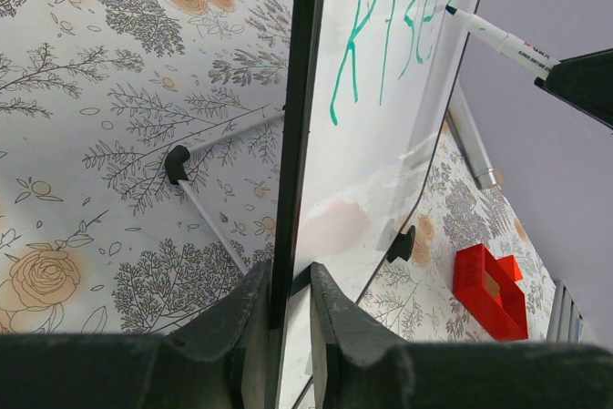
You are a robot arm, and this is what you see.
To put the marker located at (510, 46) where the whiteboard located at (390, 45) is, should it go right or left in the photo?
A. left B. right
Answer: A. left
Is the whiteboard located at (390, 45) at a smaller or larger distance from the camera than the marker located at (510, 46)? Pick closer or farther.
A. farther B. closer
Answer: B. closer
